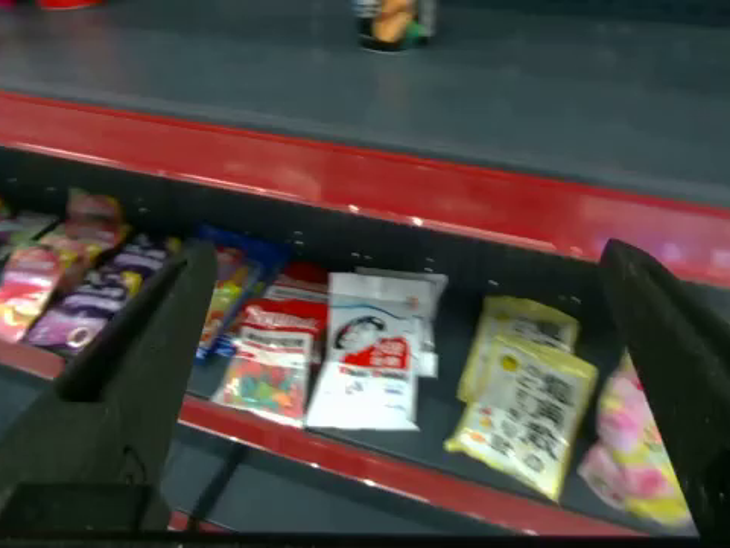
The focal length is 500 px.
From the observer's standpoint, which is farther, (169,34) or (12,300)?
(12,300)

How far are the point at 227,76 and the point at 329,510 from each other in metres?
0.814

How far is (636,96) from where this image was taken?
0.350m

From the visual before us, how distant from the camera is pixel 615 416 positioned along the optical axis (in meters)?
0.483

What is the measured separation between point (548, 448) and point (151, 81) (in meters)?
0.549

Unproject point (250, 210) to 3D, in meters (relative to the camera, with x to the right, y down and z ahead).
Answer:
(-0.186, -0.102, 0.811)

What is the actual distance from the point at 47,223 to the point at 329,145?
852mm

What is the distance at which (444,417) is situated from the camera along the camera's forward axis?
2.060ft

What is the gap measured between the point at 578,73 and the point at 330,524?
0.837m

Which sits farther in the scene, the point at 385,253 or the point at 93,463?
the point at 385,253

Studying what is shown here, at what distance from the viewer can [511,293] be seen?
0.760m

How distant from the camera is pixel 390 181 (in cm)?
29.2

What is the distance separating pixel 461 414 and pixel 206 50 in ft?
1.618

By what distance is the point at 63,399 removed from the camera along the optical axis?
78mm

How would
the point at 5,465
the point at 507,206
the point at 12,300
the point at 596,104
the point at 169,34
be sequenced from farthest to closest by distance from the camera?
the point at 12,300 > the point at 169,34 > the point at 596,104 > the point at 507,206 > the point at 5,465

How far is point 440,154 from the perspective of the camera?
279 millimetres

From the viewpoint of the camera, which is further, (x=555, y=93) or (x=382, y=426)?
(x=382, y=426)

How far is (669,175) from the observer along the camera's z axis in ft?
0.856

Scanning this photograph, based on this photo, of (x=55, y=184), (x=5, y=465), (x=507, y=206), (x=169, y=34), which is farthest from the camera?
(x=55, y=184)

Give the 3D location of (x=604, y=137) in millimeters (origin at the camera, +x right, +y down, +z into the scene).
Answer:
(145, -83, 301)

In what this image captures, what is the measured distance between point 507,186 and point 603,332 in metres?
0.529

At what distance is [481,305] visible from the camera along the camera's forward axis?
2.456 ft

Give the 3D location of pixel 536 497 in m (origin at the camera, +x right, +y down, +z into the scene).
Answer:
(0.196, 0.255, 0.568)
